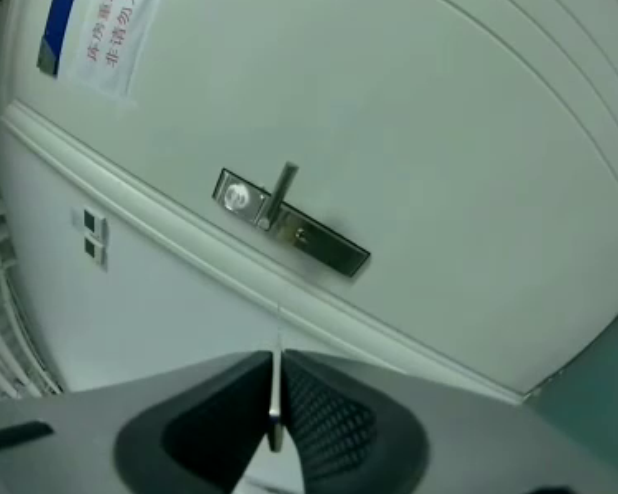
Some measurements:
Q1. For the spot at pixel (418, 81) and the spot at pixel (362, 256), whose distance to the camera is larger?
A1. The spot at pixel (362, 256)

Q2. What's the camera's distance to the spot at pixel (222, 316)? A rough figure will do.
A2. About 64 cm

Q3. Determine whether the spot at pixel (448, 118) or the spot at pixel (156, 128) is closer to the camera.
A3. The spot at pixel (448, 118)

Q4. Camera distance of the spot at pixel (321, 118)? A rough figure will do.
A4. About 38 cm

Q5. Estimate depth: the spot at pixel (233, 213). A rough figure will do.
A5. About 49 cm

